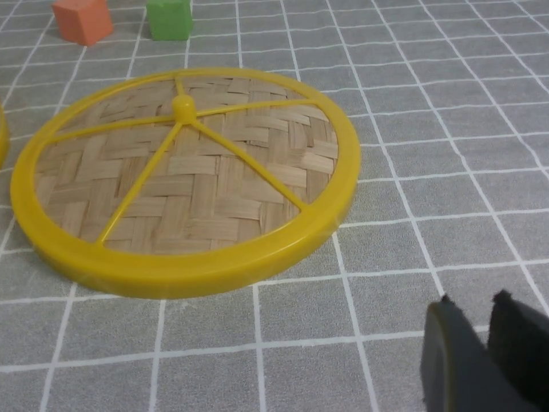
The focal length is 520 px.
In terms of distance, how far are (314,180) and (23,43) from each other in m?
0.367

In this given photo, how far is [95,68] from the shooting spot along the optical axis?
46.5 cm

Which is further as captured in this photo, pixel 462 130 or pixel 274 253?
pixel 462 130

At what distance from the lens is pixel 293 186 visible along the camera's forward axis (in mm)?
300

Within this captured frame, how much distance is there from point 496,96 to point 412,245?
0.183m

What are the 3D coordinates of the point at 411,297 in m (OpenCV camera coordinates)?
(0.070, 0.047, 0.266)

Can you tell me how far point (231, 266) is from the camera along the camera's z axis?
0.264 meters

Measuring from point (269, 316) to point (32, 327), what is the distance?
0.118m

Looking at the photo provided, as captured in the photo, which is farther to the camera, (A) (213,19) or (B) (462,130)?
(A) (213,19)

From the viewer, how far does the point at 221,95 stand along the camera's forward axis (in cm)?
36.3

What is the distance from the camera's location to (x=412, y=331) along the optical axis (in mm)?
251

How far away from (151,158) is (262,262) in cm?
9.8

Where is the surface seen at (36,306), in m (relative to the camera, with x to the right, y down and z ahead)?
(-0.124, 0.053, 0.270)

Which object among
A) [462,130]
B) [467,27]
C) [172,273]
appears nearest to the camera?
[172,273]

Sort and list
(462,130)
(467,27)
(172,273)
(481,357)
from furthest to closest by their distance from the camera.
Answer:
(467,27) > (462,130) > (172,273) > (481,357)

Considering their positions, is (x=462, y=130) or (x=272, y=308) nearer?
(x=272, y=308)

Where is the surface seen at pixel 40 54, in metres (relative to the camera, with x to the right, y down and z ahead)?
(-0.220, -0.143, 0.492)

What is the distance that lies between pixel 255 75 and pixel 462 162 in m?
0.168

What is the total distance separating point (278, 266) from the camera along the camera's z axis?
0.277m

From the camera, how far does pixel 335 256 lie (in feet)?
0.948

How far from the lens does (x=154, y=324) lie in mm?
259

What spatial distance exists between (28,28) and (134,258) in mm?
387

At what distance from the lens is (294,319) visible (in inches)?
10.16
